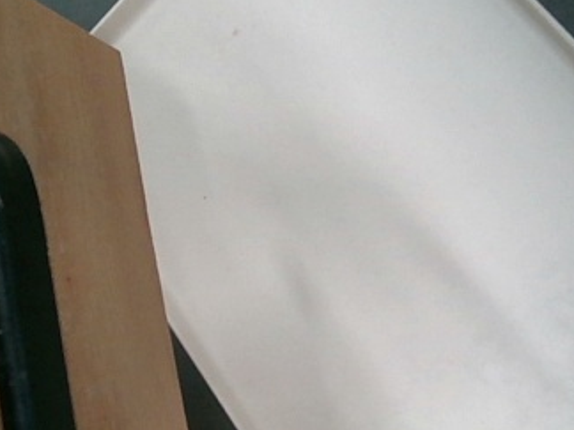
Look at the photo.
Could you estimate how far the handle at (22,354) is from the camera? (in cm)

12.3

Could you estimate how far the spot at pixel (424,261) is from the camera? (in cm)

36.4

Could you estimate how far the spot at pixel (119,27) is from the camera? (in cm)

45.6

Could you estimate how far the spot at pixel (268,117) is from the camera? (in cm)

40.9

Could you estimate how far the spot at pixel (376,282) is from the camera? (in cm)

37.3

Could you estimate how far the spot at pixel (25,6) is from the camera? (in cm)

23.5

